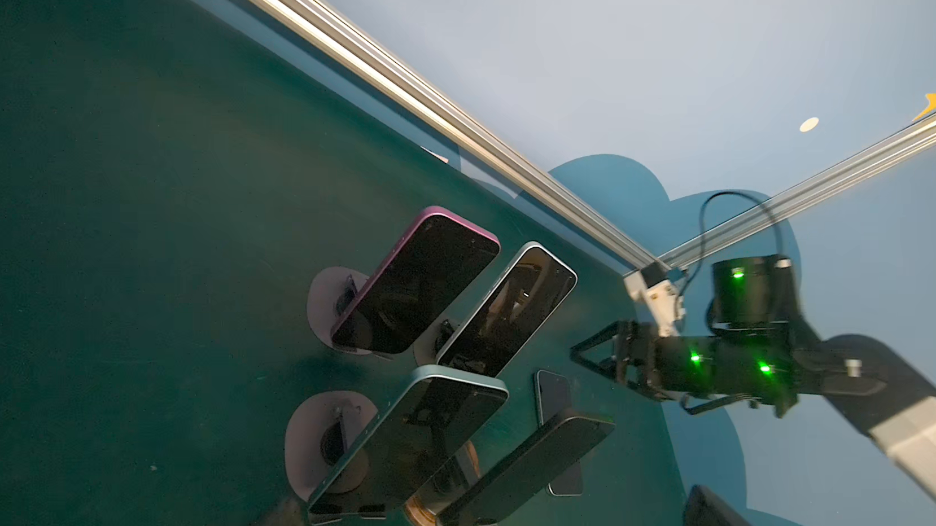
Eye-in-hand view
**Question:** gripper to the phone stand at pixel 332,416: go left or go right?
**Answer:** left

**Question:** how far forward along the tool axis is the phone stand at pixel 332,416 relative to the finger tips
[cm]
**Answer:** 17.9cm

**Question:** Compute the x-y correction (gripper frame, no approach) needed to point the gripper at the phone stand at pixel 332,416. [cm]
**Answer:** left 12.9cm, down 14.0cm

